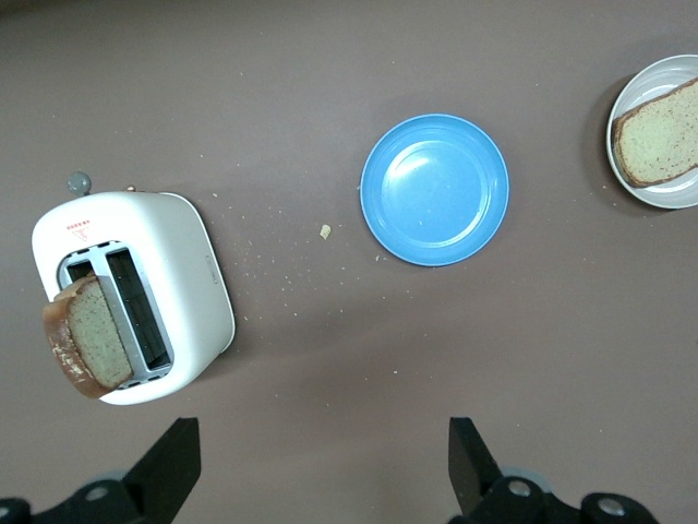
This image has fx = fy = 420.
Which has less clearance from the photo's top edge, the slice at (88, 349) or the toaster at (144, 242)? the toaster
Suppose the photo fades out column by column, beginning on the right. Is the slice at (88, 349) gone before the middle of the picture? no
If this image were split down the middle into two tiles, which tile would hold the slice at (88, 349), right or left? left
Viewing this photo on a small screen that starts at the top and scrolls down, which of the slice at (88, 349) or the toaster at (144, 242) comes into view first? the toaster
